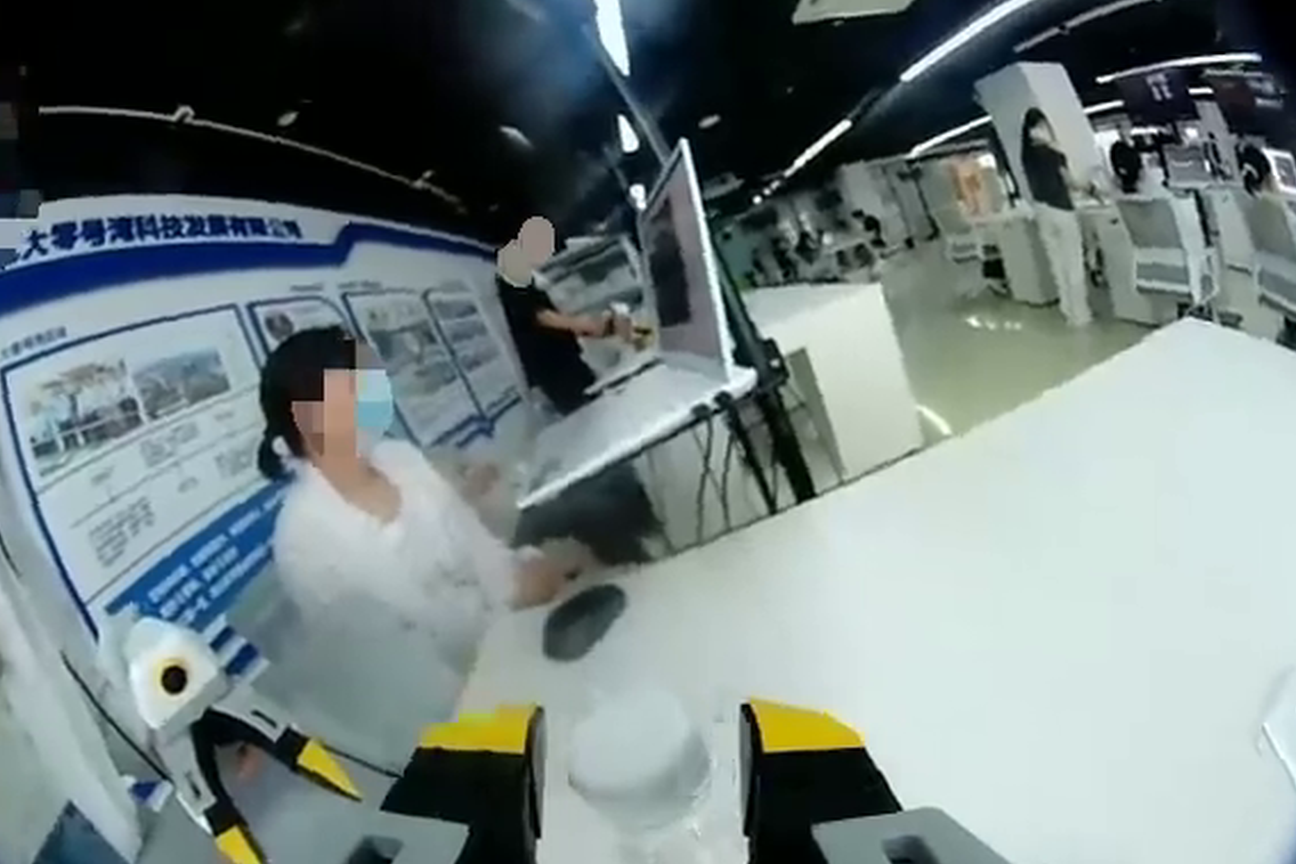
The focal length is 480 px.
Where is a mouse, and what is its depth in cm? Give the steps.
Pixel: (582, 618)
Edges: (546, 655), (615, 586)
Size in the image = sqrt((615 - 546)**2 + (655 - 586)**2) = 98 px
Actual size ~ 10.0 cm
Depth = focal length * actual size / size in the image = 480 * 10.0 / 98 = 49.0 cm
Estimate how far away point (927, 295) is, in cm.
363.0
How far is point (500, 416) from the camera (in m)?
3.820
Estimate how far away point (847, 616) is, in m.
0.330
